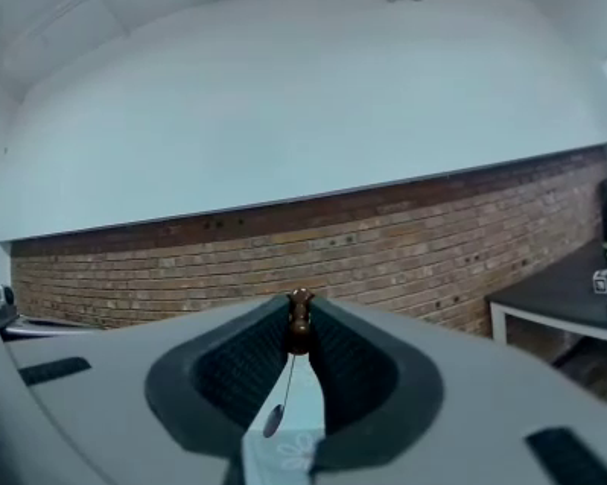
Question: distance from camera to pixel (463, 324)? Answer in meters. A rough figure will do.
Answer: Roughly 1.06 m from the viewpoint.

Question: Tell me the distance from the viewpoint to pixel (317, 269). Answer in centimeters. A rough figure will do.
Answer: About 112 cm from the camera.

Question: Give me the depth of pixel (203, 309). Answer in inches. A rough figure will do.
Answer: Approximately 45 in.

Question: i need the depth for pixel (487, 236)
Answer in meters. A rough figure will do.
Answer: Roughly 1.06 m from the viewpoint.

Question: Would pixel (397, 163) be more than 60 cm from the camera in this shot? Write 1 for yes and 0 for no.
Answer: 1

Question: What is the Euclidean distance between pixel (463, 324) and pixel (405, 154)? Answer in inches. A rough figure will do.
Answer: Roughly 36 in in a straight line.

